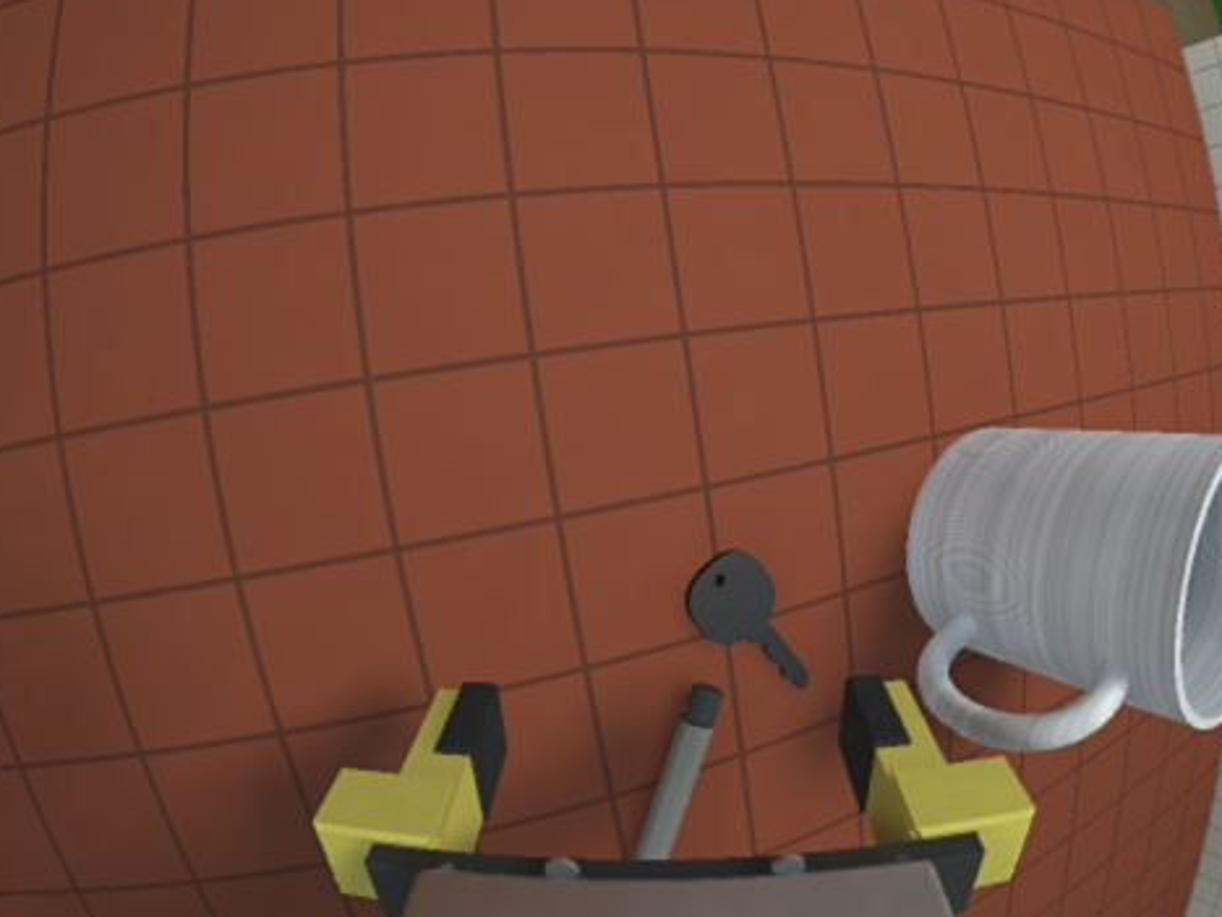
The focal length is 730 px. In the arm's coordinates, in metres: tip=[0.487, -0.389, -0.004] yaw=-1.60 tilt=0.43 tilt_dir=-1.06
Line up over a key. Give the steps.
Key: at (740, 610)
Spot straight below the gripper: (597, 643)
Gap right in the image ≈ 0.044 m
Gap up in the image ≈ 0.006 m
Image right, in the arm's axes = (cos(yaw), sin(yaw)) = (cos(-1.60), sin(-1.60)) = (-0.029, -1.000)
Image up, in the arm's axes = (-sin(yaw), cos(yaw)) = (1.000, -0.029)
Move = gap right × image right + gap up × image up = 0.044 × (-0.029, -1.000) + 0.006 × (1.000, -0.029) = (0.005, -0.044) m
Goal = tip + move = (0.487, -0.389) + (0.005, -0.044) = (0.492, -0.433) m
Distance to move = √(0.005² + (-0.044)²) = 0.044 m
Already lined up (within 0.02 m)? 0.044 ≥ 0.02, so no
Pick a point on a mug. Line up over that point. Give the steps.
Mug: at (1100, 573)
Spot straight below the gripper: (597, 643)
Gap right in the image ≈ 0.112 m
Gap up in the image ≈ 0.023 m
Image right, in the arm's axes = (cos(yaw), sin(yaw)) = (cos(-1.60), sin(-1.60)) = (-0.029, -1.000)
Image up, in the arm's axes = (-sin(yaw), cos(yaw)) = (1.000, -0.029)
Move = gap right × image right + gap up × image up = 0.112 × (-0.029, -1.000) + 0.023 × (1.000, -0.029) = (0.020, -0.113) m
Goal = tip + move = (0.487, -0.389) + (0.020, -0.113) = (0.507, -0.502) m
Distance to move = √(0.020² + (-0.113)²) = 0.115 m
Already lined up (within 0.02 m)? 0.115 ≥ 0.02, so no
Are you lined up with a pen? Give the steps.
Pen: at (680, 772)
Spot straight below the gripper: (597, 643)
Gap right in the image ≈ 0.021 m
Gap up in the image ≈ -0.041 m
Image right, in the arm's axes = (cos(yaw), sin(yaw)) = (cos(-1.60), sin(-1.60)) = (-0.029, -1.000)
Image up, in the arm's axes = (-sin(yaw), cos(yaw)) = (1.000, -0.029)
Move = gap right × image right + gap up × image up = 0.021 × (-0.029, -1.000) + (-0.041) × (1.000, -0.029) = (-0.042, -0.020) m
Goal = tip + move = (0.487, -0.389) + (-0.042, -0.020) = (0.445, -0.409) m
Distance to move = √((-0.042)² + (-0.020)²) = 0.047 m
Lined up (within 0.02 m)? 0.047 ≥ 0.02, so no
